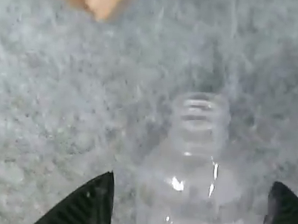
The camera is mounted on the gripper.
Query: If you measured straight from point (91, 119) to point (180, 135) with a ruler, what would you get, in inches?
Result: 1.4in.
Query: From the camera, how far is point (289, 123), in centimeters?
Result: 13.0cm.
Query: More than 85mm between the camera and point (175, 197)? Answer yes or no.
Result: Yes.
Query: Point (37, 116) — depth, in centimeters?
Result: 13.7cm.
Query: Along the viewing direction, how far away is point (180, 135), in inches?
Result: 5.3in.
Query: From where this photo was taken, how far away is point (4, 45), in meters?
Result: 0.127m.
